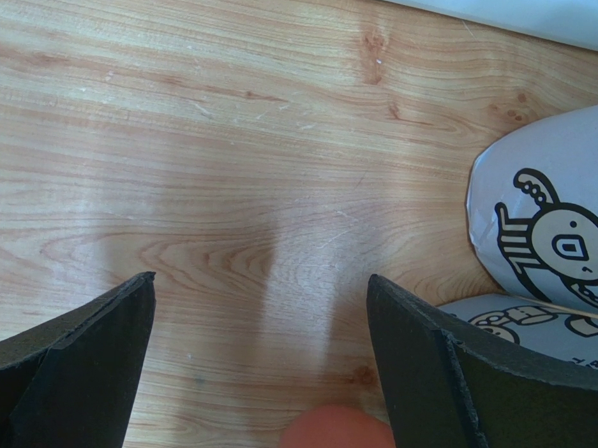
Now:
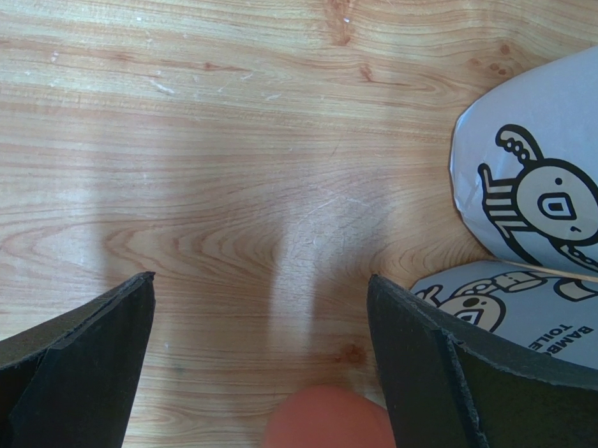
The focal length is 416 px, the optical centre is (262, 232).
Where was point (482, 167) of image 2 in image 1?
[499, 206]
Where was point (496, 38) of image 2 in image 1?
[514, 87]
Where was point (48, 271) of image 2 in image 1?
[84, 276]
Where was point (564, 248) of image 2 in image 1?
[575, 286]
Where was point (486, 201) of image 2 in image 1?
[501, 237]
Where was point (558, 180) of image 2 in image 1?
[572, 223]
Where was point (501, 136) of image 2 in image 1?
[519, 178]
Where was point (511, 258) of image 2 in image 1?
[521, 293]
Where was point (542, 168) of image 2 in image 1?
[557, 211]
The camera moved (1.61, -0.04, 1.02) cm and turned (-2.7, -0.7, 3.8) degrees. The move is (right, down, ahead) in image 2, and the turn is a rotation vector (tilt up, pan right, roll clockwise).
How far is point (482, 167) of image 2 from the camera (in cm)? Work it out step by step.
Match in image 1: (499, 206)
Lens distortion: small
Corrected for the turn = (499, 206) rotated by (2.7, 0.7, -3.8) degrees = (504, 170)
Disparity in x = 504 − 482 = 22 px
Pixels from centre = 504 − 262 = 242 px
Depth = (focal length × move right − pixels from centre × move ahead) / disparity = (416 × 1.61 − 242 × 1.02) / 22 = (669.76 − 246.84) / 22 = 422.92 / 22 = 19.2 cm
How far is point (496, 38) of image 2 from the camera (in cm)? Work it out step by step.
Match in image 1: (514, 87)
Lens distortion: small
Corrected for the turn = (514, 87) rotated by (2.7, 0.7, -3.8) degrees = (515, 46)
Disparity in x = 515 − 496 = 19 px
Pixels from centre = 515 − 262 = 253 px
Depth = (focal length × move right − pixels from centre × move ahead) / disparity = (416 × 1.61 − 253 × 1.02) / 19 = (669.76 − 258.06) / 19 = 411.7 / 19 = 21.7 cm
